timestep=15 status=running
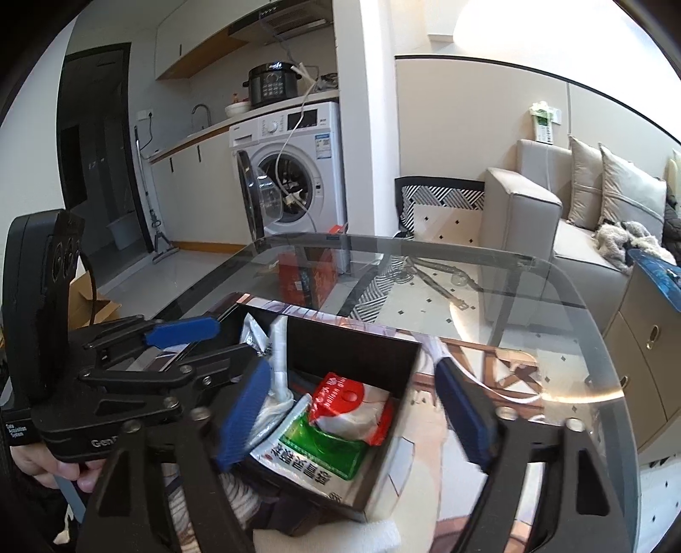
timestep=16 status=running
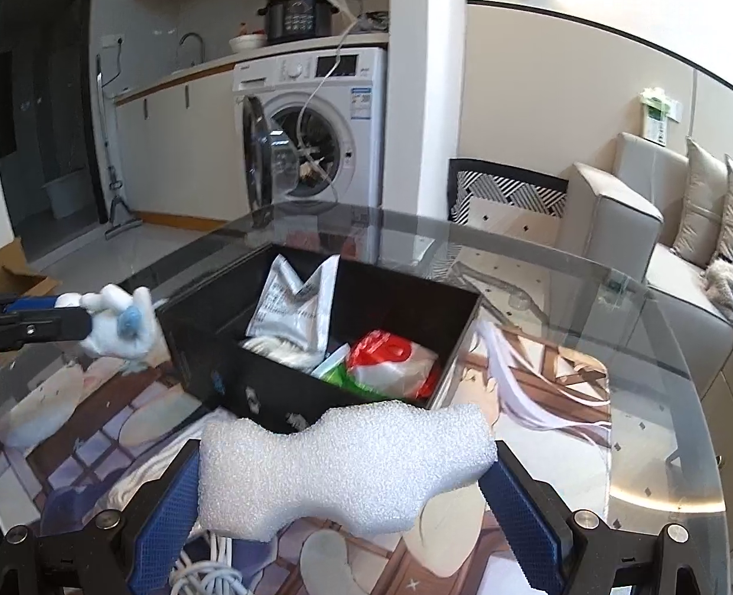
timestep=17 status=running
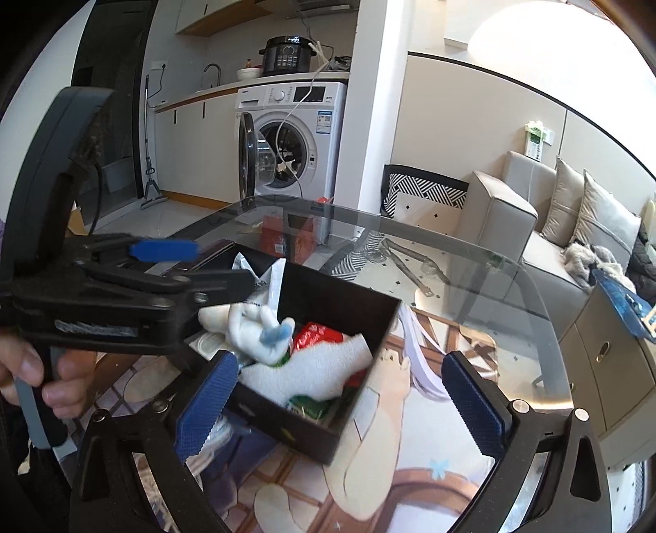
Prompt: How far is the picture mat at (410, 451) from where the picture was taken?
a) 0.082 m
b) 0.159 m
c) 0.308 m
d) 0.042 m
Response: b

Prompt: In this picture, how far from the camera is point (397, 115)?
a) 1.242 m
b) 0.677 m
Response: a

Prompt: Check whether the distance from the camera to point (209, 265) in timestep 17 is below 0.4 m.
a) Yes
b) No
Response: a

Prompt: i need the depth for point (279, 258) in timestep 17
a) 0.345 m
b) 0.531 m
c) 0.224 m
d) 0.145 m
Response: c

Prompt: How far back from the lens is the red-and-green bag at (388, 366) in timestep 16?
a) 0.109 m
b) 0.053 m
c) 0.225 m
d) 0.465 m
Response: c

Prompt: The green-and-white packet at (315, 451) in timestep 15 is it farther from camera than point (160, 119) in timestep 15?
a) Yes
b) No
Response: b

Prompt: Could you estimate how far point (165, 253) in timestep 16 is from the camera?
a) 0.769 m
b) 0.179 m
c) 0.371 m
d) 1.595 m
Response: d

